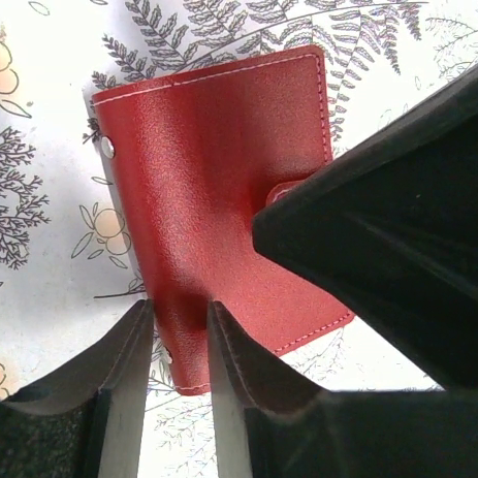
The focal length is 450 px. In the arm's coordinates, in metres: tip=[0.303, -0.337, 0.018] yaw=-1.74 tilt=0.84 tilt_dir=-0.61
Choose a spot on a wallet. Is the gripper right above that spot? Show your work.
Wallet: pixel (216, 131)
Spot straight below the gripper: (180, 308)
Gap right in the image: about 0.008 m
Gap up in the image: about 0.057 m
Image right, in the arm's axes = (cos(yaw), sin(yaw)) = (cos(-1.74), sin(-1.74)) = (-0.168, -0.986)
Image up, in the arm's axes = (-sin(yaw), cos(yaw)) = (0.986, -0.168)
Move = gap right * image right + gap up * image up = 0.008 * (-0.168, -0.986) + 0.057 * (0.986, -0.168) = (0.055, -0.017) m
New position = tip + move = (0.303, -0.337) + (0.055, -0.017) = (0.358, -0.354) m
Length of the move = sqrt(0.055^2 + (-0.017)^2) = 0.058 m
Lined up (within 0.02 m)? 0.058 >= 0.02, so no
